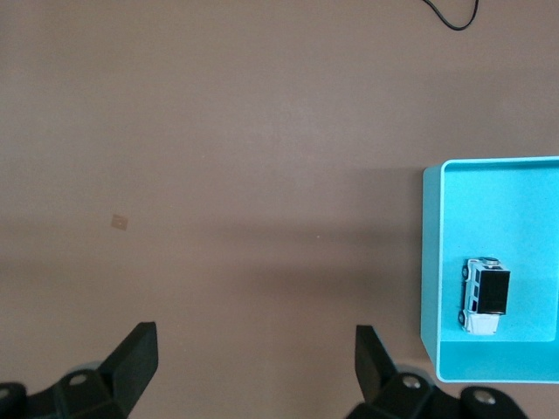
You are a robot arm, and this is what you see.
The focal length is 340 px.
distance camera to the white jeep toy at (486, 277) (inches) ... 20.0
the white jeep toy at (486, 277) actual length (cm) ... 13.0
